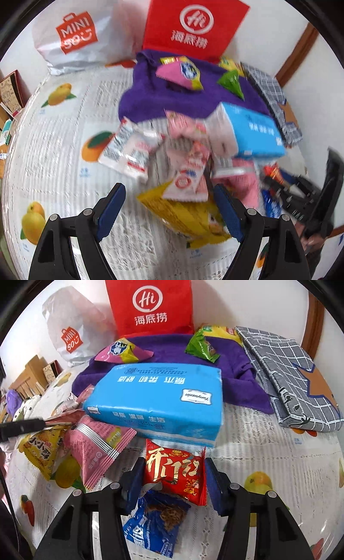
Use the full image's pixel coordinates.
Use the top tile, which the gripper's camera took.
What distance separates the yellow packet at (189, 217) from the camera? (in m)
0.097 m.
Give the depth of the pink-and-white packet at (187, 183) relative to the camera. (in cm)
11.4 cm.
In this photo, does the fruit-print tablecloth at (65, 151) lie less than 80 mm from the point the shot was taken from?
No.
